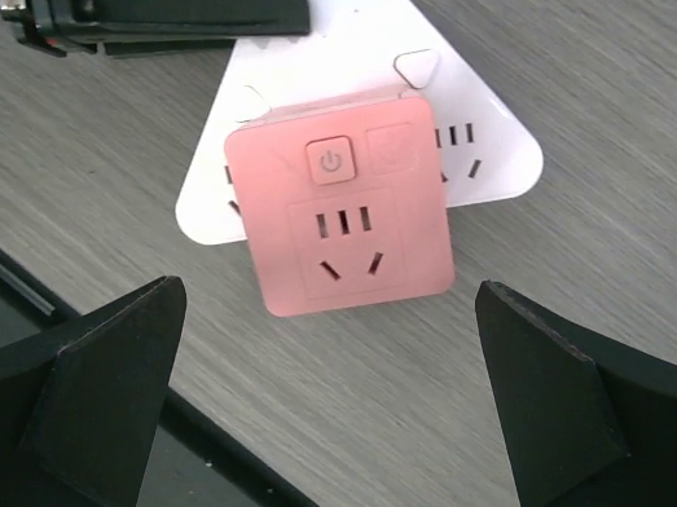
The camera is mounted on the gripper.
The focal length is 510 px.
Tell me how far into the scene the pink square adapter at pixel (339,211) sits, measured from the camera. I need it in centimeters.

~16.1 centimeters

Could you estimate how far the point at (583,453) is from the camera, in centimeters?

~8.8 centimeters

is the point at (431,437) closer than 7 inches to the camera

no

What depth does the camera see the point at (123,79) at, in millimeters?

~238 millimeters

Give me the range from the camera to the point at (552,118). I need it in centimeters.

~22.0 centimeters

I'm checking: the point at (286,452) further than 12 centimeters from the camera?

yes

